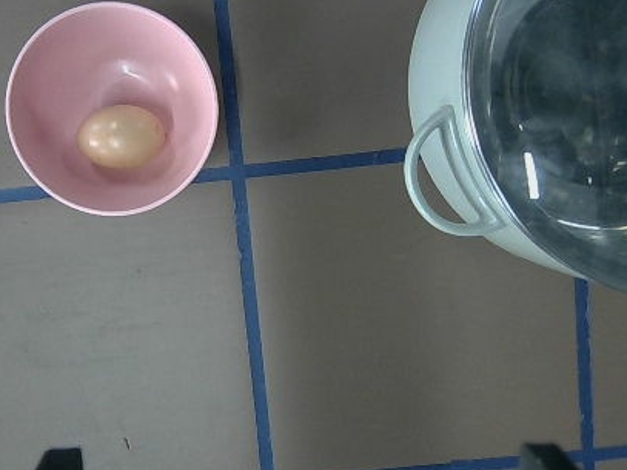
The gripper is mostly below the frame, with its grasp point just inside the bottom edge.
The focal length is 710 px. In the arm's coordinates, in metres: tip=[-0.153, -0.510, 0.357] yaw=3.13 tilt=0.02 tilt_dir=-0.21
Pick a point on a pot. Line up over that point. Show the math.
Pot: pixel (441, 97)
Where the gripper would land: (267, 236)
Gap right in the picture ≈ 0.096 m
Gap up in the picture ≈ 0.093 m
Picture right, in the arm's axes = (cos(yaw), sin(yaw)) = (cos(3.13), sin(3.13)) = (-1.000, 0.012)
Picture up, in the arm's axes = (-sin(yaw), cos(yaw)) = (-0.012, -1.000)
Move = gap right × picture right + gap up × picture up = 0.096 × (-1.000, 0.012) + 0.093 × (-0.012, -1.000) = (-0.097, -0.092) m
New position = tip + move = (-0.153, -0.510) + (-0.097, -0.092) = (-0.250, -0.602) m
Distance to move = √((-0.097)² + (-0.092)²) = 0.134 m
Lined up to begin with (within 0.02 m)? 0.134 ≥ 0.02, so no
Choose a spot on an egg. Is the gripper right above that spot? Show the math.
Egg: pixel (122, 136)
Where the gripper would land: (267, 236)
Gap right in the picture ≈ -0.097 m
Gap up in the picture ≈ 0.073 m
Picture right, in the arm's axes = (cos(yaw), sin(yaw)) = (cos(3.13), sin(3.13)) = (-1.000, 0.012)
Picture up, in the arm's axes = (-sin(yaw), cos(yaw)) = (-0.012, -1.000)
Move = gap right × picture right + gap up × picture up = -0.097 × (-1.000, 0.012) + 0.073 × (-0.012, -1.000) = (0.096, -0.074) m
New position = tip + move = (-0.153, -0.510) + (0.096, -0.074) = (-0.057, -0.584) m
Distance to move = √(0.096² + (-0.074)²) = 0.121 m
Lined up (within 0.02 m)? 0.121 ≥ 0.02, so no
